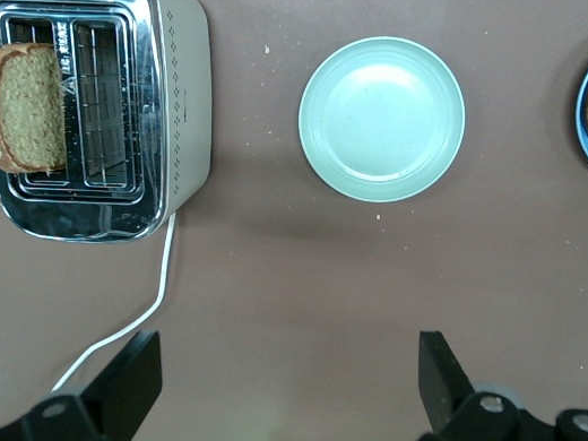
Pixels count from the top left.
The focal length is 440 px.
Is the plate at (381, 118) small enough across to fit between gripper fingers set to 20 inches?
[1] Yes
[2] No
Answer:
1
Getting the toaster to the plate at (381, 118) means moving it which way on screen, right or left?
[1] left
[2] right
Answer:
2
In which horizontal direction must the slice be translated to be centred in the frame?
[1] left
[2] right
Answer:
2
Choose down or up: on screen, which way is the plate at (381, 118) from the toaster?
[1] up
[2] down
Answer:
2
